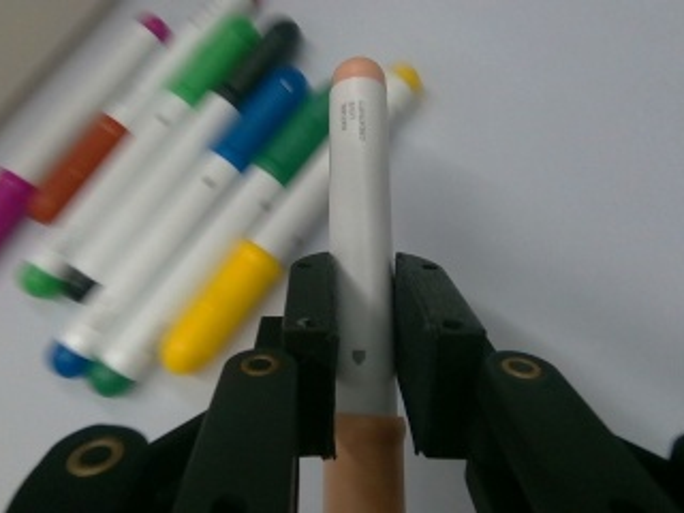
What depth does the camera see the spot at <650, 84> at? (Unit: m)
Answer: approximately 0.179 meters
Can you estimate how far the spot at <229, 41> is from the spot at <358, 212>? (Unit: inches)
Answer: approximately 4.8 inches
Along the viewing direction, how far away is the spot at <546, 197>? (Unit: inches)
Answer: approximately 6.5 inches
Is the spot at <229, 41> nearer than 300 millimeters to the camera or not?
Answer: yep
